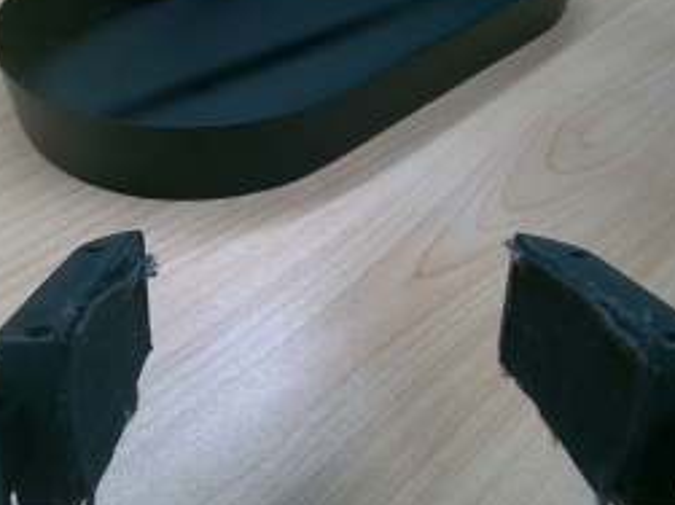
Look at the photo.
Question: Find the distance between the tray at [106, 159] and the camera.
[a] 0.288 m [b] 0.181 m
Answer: [b]

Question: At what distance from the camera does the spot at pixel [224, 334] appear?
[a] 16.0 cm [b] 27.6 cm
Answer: [a]

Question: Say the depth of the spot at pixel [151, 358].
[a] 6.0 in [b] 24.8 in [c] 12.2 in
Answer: [a]

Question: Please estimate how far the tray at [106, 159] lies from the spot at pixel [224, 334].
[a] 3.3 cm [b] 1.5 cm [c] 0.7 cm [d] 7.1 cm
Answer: [d]

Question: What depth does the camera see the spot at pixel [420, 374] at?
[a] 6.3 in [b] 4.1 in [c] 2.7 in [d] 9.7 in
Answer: [a]

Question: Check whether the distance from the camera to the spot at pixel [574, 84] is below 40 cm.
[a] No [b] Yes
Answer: [b]

